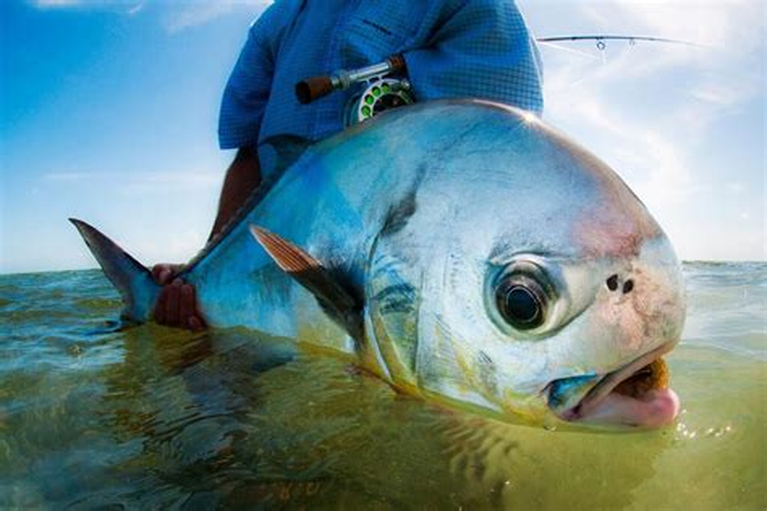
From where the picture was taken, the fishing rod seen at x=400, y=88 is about 2.55 meters away.
